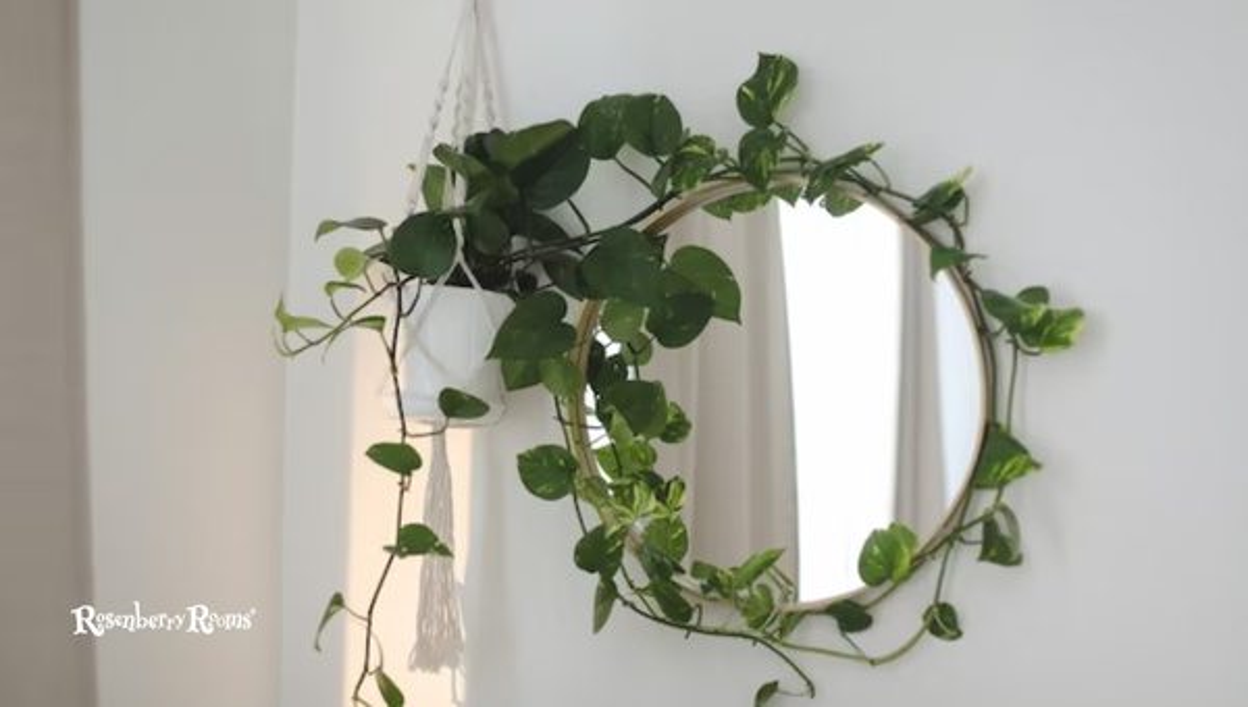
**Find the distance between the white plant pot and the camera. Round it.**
about 1.6 m

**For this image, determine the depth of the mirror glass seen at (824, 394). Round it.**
about 1.5 m

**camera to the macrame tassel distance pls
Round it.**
about 1.7 m

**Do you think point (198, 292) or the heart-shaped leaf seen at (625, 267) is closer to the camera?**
the heart-shaped leaf seen at (625, 267)

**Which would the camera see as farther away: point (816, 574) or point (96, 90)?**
point (96, 90)

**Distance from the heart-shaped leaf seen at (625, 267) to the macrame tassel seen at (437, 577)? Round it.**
about 0.5 m

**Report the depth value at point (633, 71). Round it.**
about 1.7 m

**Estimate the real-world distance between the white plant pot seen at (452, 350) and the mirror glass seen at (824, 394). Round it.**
about 0.4 m

